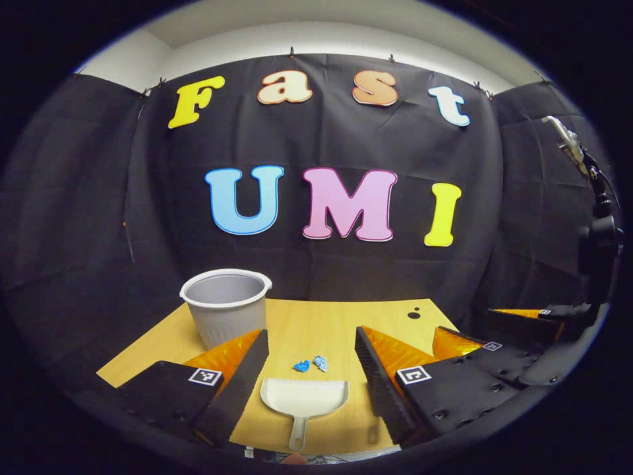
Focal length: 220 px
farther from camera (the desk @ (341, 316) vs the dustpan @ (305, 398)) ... desk
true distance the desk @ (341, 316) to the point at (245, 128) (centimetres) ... 85.7
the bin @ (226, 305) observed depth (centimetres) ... 36.9
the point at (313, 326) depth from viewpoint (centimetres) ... 63.7
